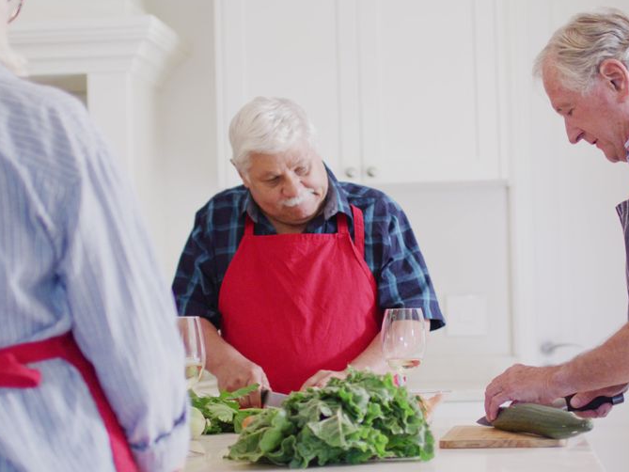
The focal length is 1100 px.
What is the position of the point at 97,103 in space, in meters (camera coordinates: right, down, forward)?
(-0.70, -0.43, 3.60)

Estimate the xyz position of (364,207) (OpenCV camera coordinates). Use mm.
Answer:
(119, -68, 2619)

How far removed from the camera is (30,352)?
120 centimetres

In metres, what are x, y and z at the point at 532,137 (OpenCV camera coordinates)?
(0.75, -0.34, 3.72)

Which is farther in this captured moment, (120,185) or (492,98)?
(492,98)

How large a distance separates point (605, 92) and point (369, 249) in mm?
861

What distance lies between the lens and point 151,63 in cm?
372

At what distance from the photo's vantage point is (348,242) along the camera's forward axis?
2.57 m

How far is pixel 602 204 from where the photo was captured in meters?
3.69

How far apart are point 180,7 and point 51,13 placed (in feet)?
1.69

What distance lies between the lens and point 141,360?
4.04 feet

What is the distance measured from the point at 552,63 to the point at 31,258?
1.05m

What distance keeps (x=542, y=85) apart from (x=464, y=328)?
1764 mm

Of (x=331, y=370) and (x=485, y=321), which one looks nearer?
(x=331, y=370)

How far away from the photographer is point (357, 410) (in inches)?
59.8

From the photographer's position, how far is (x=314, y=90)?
357cm

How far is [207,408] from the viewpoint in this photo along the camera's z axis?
1.96 metres

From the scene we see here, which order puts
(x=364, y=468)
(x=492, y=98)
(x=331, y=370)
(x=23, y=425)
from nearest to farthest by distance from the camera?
(x=23, y=425) < (x=364, y=468) < (x=331, y=370) < (x=492, y=98)

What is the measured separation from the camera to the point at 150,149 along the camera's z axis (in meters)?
3.87

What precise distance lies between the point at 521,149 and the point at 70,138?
8.00 feet

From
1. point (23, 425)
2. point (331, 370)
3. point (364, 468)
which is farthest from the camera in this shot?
point (331, 370)

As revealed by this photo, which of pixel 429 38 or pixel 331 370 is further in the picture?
pixel 429 38

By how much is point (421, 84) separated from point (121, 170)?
2.35 metres
